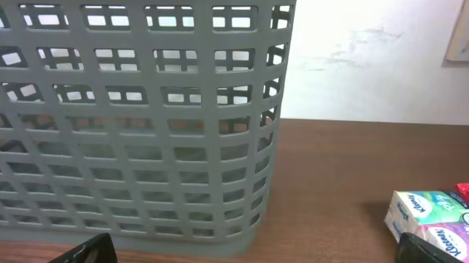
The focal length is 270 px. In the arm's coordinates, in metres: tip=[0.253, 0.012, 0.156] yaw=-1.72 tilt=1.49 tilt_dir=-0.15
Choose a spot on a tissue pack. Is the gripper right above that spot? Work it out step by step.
Tissue pack: pixel (443, 220)
Where the gripper would land: below the picture
Gap right in the picture ≈ 0.183 m
Gap up in the picture ≈ 0.129 m
Picture right, in the arm's axes = (cos(yaw), sin(yaw)) = (cos(-1.72), sin(-1.72)) = (-0.149, -0.989)
Picture up, in the arm's axes = (-sin(yaw), cos(yaw)) = (0.989, -0.149)
Move = gap right × picture right + gap up × picture up = 0.183 × (-0.149, -0.989) + 0.129 × (0.989, -0.149) = (0.100, -0.200) m
Target = tip + move = (0.253, 0.012) + (0.100, -0.200) = (0.353, -0.188) m
Length of the move = √(0.100² + (-0.200)²) = 0.224 m
Lined up (within 0.02 m)? 0.224 ≥ 0.02, so no
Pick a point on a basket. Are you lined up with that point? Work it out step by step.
Basket: pixel (198, 128)
Where the gripper would land: below the picture
Gap right in the picture ≈ -0.043 m
Gap up in the picture ≈ 0.108 m
Picture right, in the arm's axes = (cos(yaw), sin(yaw)) = (cos(-1.72), sin(-1.72)) = (-0.149, -0.989)
Picture up, in the arm's axes = (-sin(yaw), cos(yaw)) = (0.989, -0.149)
Move = gap right × picture right + gap up × picture up = -0.043 × (-0.149, -0.989) + 0.108 × (0.989, -0.149) = (0.113, 0.026) m
Target = tip + move = (0.253, 0.012) + (0.113, 0.026) = (0.366, 0.038) m
Length of the move = √(0.113² + 0.026²) = 0.116 m
Lined up (within 0.02 m)? 0.116 ≥ 0.02, so no
